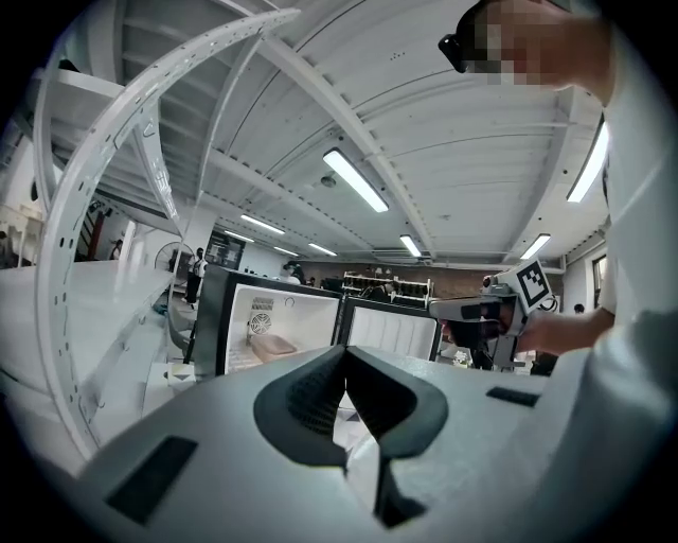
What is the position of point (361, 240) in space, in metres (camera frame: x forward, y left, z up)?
(4.387, -0.600, 0.805)

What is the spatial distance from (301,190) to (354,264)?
272.9 centimetres

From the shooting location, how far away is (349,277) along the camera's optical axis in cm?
457.9

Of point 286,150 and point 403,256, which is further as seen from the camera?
point 403,256

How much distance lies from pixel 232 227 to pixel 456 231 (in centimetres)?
560.9

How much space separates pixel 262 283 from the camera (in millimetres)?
361

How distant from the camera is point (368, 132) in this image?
4.450 feet

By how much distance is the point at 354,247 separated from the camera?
15.426ft

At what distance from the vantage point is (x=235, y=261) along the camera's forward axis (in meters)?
4.312

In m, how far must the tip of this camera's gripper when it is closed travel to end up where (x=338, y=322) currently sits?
0.506

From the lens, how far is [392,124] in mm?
1222

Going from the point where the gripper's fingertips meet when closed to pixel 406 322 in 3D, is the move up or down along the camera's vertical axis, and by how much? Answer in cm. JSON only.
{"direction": "down", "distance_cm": 15.3}

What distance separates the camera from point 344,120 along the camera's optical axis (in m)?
1.121

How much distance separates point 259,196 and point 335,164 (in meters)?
2.343

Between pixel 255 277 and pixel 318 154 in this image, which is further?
pixel 318 154

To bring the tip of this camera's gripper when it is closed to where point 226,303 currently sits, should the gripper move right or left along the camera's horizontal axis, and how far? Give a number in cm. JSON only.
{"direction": "left", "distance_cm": 24.6}

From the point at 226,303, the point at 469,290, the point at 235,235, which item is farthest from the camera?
the point at 235,235

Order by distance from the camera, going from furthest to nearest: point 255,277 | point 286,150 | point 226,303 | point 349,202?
point 349,202 > point 286,150 > point 255,277 > point 226,303

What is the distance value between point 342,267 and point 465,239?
3350mm

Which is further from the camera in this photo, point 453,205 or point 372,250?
point 372,250

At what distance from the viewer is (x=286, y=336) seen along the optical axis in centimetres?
63.9

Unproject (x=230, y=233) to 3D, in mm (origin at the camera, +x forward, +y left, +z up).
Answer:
(3992, 3129, 1004)

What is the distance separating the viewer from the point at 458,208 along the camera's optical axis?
220.0 cm

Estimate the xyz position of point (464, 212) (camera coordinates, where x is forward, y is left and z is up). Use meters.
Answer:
(2.237, -2.111, 0.959)

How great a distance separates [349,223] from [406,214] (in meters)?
1.474

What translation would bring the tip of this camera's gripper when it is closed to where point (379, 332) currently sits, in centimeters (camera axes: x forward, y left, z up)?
(45.7, -14.0, -18.5)

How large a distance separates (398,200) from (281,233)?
3.044 meters
